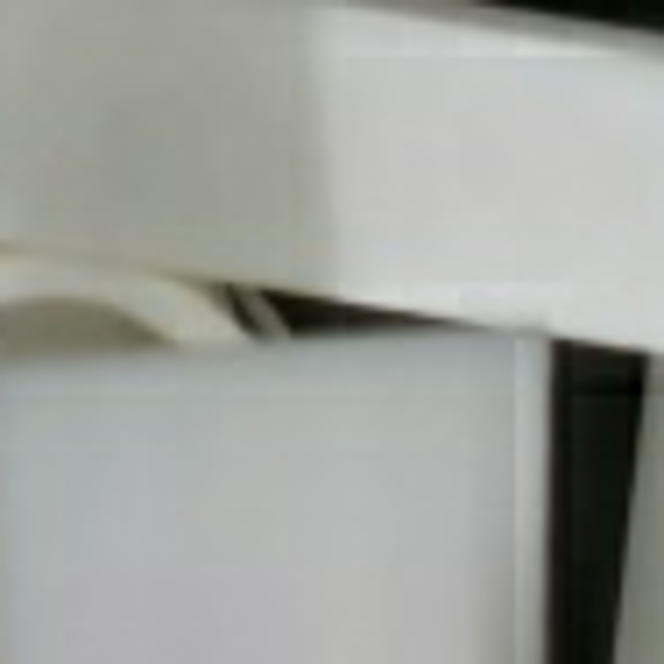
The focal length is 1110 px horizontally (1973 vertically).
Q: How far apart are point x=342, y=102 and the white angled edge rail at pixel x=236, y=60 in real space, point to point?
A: 1.3 cm
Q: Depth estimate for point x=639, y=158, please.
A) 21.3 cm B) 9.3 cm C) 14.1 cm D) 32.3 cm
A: C
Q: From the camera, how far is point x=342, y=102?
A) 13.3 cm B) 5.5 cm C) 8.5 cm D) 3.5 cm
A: A
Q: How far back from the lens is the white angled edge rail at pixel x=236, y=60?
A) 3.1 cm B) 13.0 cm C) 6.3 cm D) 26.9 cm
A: B
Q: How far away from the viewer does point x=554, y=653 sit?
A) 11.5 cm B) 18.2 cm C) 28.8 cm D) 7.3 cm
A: B
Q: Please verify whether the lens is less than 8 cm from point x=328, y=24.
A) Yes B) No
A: B
